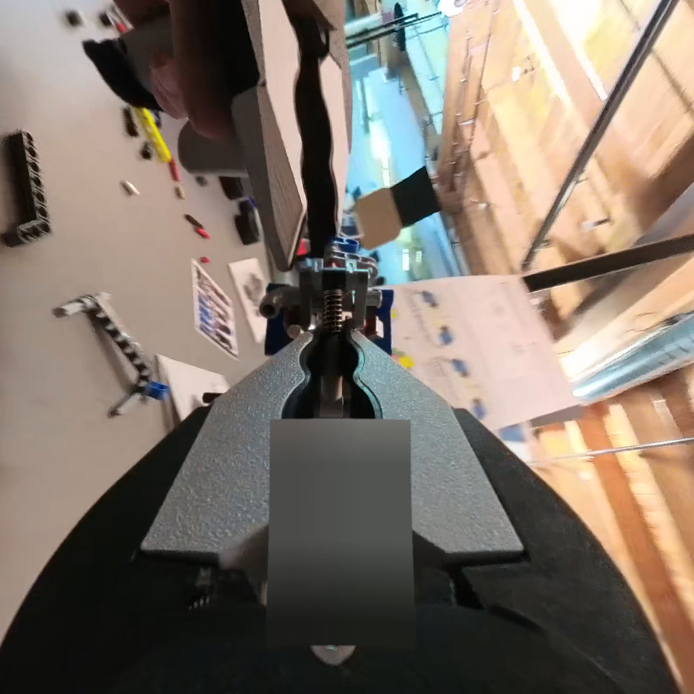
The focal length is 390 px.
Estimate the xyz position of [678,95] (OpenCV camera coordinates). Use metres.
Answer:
(2.432, -1.837, 3.097)

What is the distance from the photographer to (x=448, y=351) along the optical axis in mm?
654

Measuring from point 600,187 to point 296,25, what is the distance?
4.918 metres

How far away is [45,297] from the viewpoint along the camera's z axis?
18.8cm

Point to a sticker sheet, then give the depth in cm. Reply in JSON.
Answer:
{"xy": [214, 305], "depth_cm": 40.1}

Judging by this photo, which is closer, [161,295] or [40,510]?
[40,510]

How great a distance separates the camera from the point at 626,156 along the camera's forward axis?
142.53 inches

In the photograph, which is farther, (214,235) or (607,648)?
(214,235)

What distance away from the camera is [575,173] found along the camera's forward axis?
3.807 meters

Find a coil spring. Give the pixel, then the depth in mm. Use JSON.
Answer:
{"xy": [332, 310], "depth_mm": 133}

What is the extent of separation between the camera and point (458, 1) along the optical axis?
4.639 metres

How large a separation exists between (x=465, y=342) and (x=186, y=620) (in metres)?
0.667

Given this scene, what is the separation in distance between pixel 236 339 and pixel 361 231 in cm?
197.1

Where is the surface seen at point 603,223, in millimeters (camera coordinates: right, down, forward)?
(2595, -1240, 4175)

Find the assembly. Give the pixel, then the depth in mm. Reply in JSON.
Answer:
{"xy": [330, 280], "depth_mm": 136}

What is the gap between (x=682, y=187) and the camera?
3.240 meters

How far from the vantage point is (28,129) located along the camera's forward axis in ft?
0.682

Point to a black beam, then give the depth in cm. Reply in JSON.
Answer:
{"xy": [26, 190], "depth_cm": 18.8}

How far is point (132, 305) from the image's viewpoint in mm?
257

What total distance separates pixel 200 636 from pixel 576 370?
194.78 inches
